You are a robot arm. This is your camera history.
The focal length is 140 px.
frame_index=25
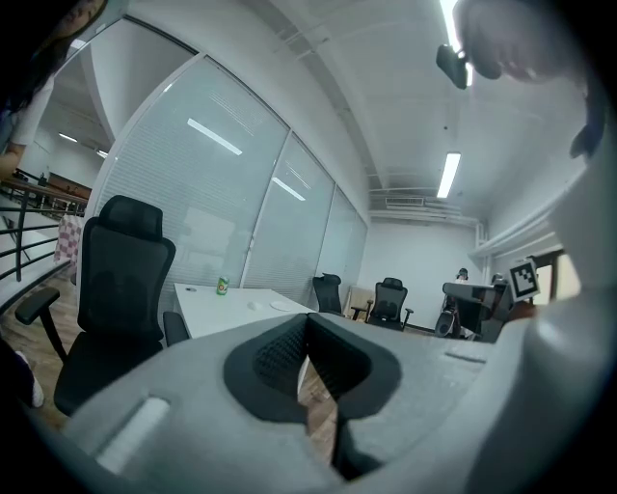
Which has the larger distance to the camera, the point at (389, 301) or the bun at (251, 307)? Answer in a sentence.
The point at (389, 301) lies farther out.
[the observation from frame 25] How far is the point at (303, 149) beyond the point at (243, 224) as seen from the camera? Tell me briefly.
Looks like 0.41 meters.
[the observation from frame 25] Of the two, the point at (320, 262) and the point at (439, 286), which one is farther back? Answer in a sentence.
The point at (439, 286) is the more distant one.
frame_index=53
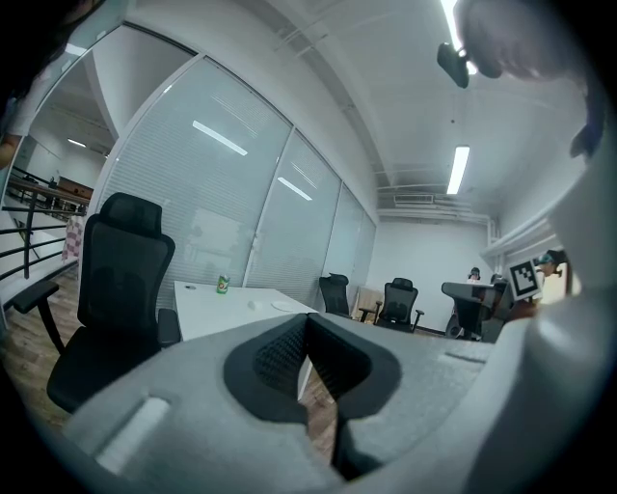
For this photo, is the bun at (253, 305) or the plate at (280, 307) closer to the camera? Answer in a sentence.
The bun is closest.
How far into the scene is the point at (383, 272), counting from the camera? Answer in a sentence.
It's about 3.54 meters away.
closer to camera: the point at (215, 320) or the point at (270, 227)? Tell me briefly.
the point at (215, 320)
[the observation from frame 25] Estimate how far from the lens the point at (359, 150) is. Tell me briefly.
About 2.72 meters.
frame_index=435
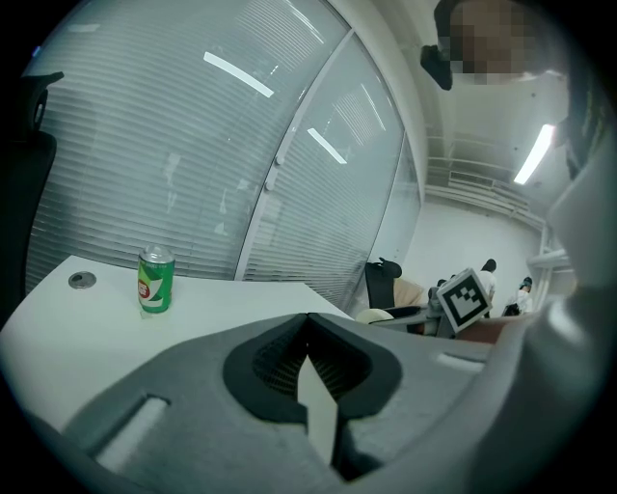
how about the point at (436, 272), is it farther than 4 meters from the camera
No.
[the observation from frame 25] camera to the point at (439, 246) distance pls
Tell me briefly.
Around 3.15 meters.
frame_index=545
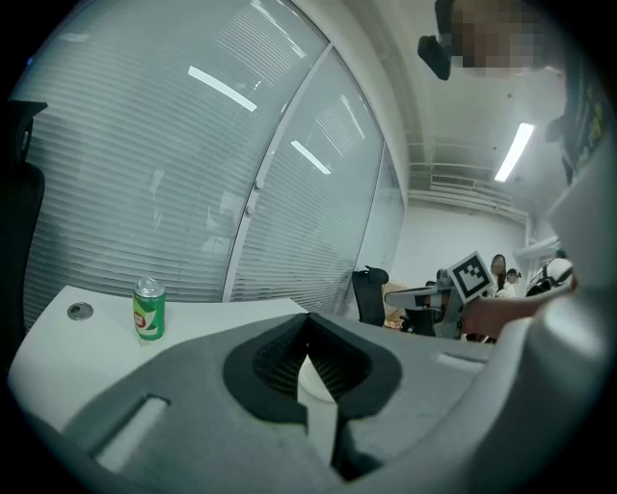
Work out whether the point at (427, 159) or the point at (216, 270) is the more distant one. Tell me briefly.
The point at (427, 159), I'd say.
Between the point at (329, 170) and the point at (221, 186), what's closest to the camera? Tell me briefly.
The point at (221, 186).
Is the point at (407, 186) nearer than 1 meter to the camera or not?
No.
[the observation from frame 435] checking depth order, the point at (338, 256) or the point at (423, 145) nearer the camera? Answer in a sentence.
That's the point at (338, 256).
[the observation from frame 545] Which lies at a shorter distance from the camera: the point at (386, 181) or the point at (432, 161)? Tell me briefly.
The point at (386, 181), it seems.
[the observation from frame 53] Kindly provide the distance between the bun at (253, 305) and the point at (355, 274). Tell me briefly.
Approximately 2.54 meters.
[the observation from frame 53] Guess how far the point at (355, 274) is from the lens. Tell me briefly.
Maybe 2.92 meters.
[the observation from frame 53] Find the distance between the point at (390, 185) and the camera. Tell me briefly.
3.34 meters or so.
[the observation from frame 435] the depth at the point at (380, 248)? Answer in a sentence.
I'd say 1.42 meters.
